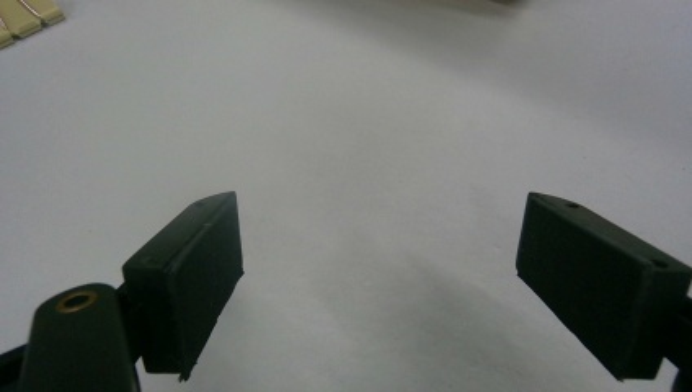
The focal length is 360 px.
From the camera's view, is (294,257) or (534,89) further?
(534,89)

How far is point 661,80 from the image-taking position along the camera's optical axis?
180 mm

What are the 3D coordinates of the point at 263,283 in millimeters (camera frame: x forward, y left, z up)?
(130, 30, -32)

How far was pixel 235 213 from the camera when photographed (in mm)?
93

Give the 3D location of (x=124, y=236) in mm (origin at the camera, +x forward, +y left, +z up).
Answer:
(141, 88, -16)

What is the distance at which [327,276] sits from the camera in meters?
0.131

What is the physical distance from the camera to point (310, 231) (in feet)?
0.462

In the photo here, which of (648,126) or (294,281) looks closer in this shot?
(294,281)

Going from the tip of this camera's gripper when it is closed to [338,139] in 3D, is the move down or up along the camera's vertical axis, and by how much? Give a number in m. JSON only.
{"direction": "up", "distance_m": 0.032}

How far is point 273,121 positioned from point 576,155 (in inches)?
5.49

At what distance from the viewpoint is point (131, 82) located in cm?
18.7

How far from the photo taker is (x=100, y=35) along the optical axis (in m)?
0.210

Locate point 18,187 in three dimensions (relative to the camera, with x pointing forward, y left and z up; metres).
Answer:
(0.154, 0.143, 0.004)

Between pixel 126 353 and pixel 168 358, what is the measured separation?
0.018 metres

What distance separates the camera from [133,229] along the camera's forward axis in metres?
0.143

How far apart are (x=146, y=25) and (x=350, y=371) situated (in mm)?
225

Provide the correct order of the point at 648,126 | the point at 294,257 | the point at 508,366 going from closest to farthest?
1. the point at 508,366
2. the point at 294,257
3. the point at 648,126

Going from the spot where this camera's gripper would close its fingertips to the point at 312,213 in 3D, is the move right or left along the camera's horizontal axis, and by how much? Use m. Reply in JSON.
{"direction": "left", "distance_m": 0.022}

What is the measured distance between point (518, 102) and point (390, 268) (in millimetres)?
108

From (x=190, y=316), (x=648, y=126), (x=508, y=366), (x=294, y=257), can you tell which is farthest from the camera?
(x=648, y=126)

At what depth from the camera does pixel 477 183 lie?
15.0 centimetres

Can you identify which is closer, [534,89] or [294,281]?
[294,281]

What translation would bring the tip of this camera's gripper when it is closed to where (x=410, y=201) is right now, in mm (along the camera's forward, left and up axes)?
(34, -18, 4)

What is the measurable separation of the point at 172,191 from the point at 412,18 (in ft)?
0.540

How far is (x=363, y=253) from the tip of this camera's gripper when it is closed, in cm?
2.8

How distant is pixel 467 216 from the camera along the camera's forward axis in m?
0.143

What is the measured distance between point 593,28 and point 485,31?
0.062 metres
